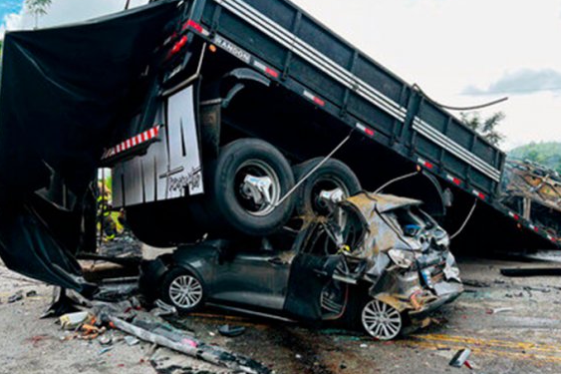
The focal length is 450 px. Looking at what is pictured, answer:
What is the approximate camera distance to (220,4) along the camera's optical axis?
4.83m

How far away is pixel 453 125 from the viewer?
716 cm

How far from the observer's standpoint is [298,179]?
6118 millimetres

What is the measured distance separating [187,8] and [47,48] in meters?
1.47

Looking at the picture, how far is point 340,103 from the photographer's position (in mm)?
5883

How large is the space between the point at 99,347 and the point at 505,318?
14.4 ft

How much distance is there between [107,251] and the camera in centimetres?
1045

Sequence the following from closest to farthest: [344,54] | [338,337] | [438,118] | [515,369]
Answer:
[515,369], [338,337], [344,54], [438,118]

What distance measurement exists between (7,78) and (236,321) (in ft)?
11.4

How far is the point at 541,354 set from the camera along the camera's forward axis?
399 cm

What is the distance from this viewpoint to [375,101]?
621cm

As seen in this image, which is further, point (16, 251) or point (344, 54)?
point (344, 54)

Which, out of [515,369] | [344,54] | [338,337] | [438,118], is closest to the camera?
[515,369]

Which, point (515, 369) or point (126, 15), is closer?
point (515, 369)

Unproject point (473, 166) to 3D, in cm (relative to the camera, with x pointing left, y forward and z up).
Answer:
(-319, 746, 35)

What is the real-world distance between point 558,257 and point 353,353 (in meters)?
8.72

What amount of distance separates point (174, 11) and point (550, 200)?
1233cm

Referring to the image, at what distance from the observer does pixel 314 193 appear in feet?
20.8

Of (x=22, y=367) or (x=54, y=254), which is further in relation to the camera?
(x=54, y=254)

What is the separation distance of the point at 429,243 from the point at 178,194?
9.68ft

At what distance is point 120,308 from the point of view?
521 centimetres

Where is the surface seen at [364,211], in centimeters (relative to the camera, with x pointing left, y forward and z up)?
(-93, 499, -28)

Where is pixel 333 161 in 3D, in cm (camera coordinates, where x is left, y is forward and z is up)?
(-75, 643, 37)
